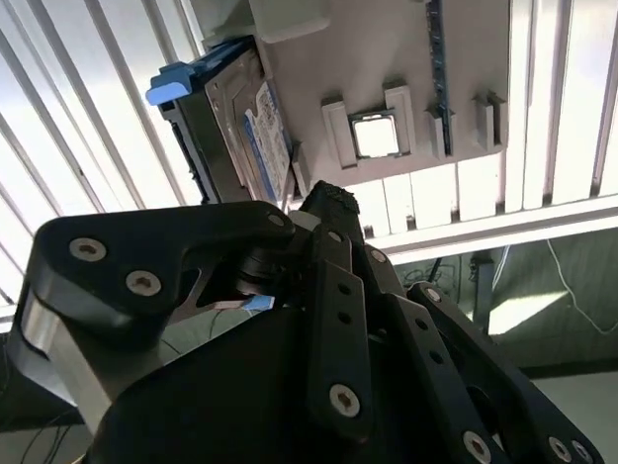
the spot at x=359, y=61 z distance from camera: 0.28 meters
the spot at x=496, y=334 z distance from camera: 1.58 meters
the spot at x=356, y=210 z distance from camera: 0.16 meters
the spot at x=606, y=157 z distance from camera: 0.33 meters
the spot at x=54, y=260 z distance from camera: 0.07 meters
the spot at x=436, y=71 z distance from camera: 0.28 meters
